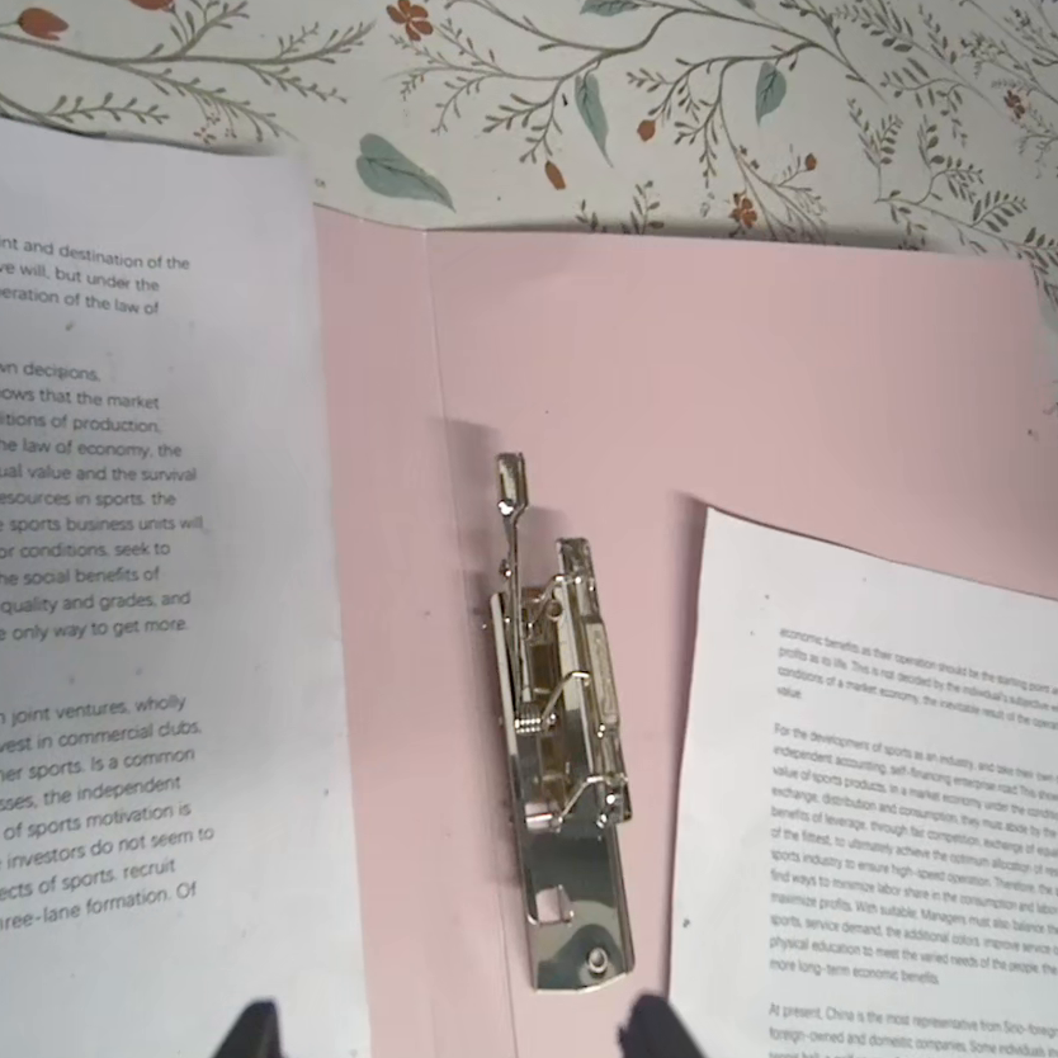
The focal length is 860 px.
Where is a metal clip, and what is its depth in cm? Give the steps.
Position in the image: (547, 619)
Edge pixels: (502, 726), (618, 713)
Size in the image = √((618 - 502)² + (726 - 713)²) = 117 px
Physical size ≈ 3.0 cm
Depth = focal length × physical size / size in the image = 860 × 3.0 / 117 = 22.1 cm
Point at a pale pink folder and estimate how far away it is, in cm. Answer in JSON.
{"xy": [809, 387], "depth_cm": 29.9}
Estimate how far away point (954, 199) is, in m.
0.39
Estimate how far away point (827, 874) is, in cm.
25.9
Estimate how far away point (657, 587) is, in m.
0.26
